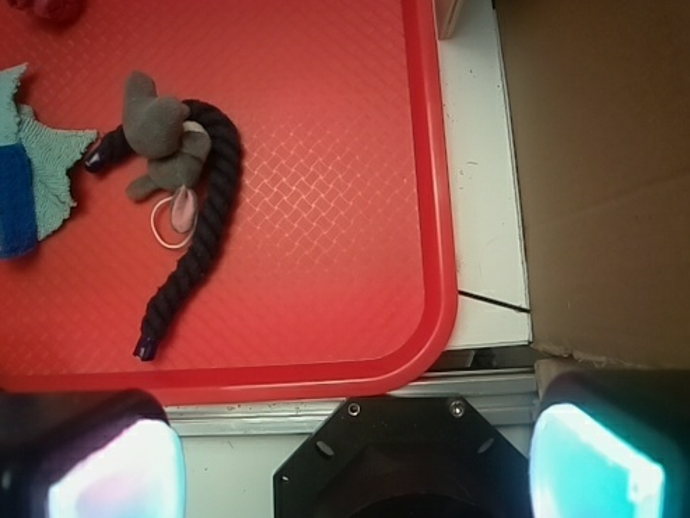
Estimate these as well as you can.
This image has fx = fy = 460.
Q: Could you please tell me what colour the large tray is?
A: Bright red
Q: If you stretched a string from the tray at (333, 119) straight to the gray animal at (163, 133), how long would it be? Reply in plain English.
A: They're about 11.5 cm apart.
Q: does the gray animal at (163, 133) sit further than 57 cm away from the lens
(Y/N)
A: N
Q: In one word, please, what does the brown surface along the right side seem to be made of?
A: Cardboard
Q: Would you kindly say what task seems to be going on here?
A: A gripper seems to be getting ready to pick up soft items such as a rope and a small plush toy.
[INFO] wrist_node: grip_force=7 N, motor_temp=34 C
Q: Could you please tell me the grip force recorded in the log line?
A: The recorded grip force is 7 N.
